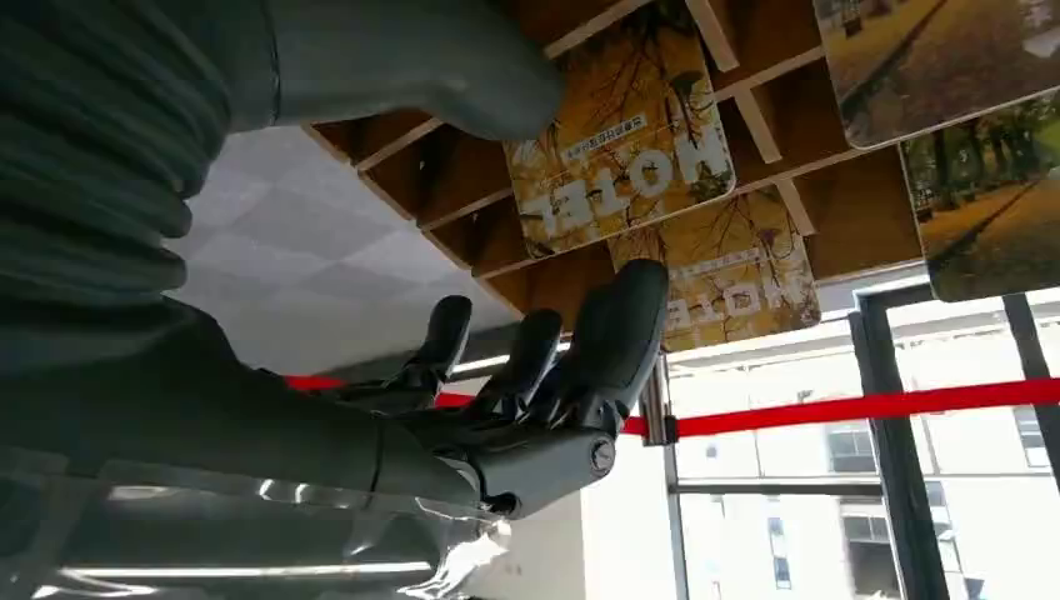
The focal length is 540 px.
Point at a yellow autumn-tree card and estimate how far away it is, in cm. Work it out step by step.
Location: (628, 161)
Opposite edges: (508, 160), (713, 92)
Apparent span = √((713 - 508)² + (160 - 92)²) = 216 px
Physical span ≈ 4.4 cm
Distance = focal length × physical span / apparent span = 540 × 4.4 / 216 = 11.0 cm
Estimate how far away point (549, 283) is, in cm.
17.6
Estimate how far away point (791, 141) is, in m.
0.10
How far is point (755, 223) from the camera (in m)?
0.12
